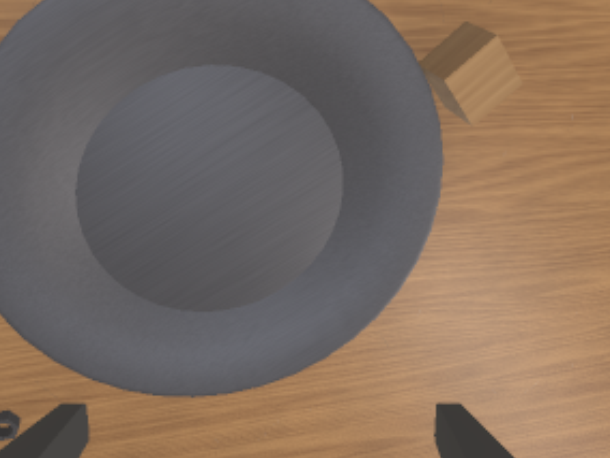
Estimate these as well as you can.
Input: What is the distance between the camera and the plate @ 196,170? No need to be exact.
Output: 33 centimetres.
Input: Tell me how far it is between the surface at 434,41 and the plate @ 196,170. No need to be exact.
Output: 14 centimetres.
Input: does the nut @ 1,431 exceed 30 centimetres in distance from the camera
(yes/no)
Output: Yes.
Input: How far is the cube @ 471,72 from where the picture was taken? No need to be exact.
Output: 32 centimetres.
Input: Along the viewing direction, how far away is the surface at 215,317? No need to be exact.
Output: 38 centimetres.
